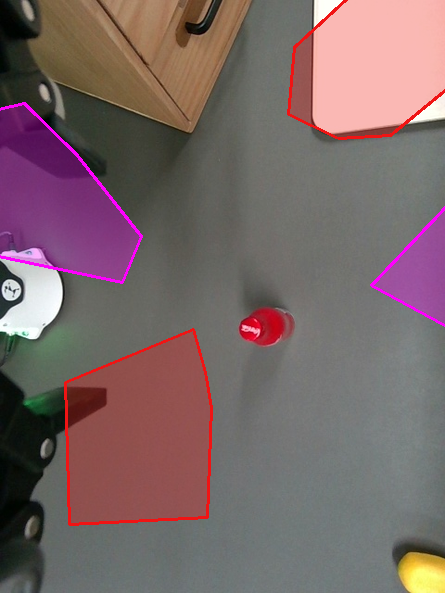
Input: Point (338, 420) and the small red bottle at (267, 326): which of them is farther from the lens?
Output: Point (338, 420)
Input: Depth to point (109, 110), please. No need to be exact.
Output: 28 in
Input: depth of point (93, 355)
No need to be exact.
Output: 28 in
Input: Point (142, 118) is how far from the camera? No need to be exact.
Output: 27 in
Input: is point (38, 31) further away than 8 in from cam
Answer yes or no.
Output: No
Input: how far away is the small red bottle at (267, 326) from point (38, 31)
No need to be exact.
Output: 15 in
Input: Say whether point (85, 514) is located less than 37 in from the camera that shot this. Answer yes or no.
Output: Yes
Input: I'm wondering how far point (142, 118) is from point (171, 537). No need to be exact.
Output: 31 in
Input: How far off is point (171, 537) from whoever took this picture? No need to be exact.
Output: 25 in
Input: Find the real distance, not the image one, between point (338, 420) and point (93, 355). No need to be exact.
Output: 19 in
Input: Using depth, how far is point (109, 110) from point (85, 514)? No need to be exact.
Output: 32 in
